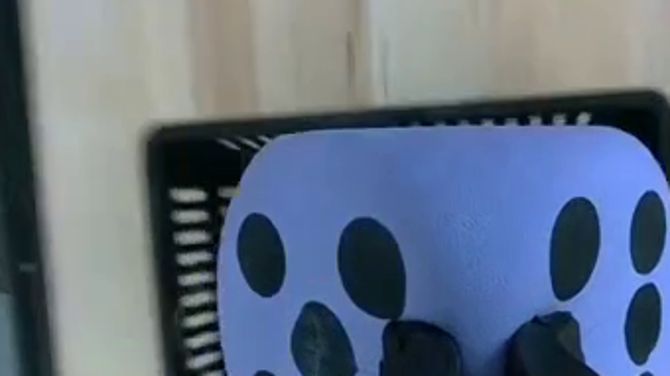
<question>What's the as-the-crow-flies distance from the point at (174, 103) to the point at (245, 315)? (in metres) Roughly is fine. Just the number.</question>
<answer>0.15</answer>
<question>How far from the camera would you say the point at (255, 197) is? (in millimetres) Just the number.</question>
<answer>130</answer>
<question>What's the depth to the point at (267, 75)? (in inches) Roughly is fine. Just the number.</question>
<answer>10</answer>
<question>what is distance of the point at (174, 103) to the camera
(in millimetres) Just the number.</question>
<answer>267</answer>
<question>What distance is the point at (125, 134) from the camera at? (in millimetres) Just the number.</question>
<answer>274</answer>
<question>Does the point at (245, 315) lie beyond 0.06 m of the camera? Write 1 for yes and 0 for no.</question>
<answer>1</answer>
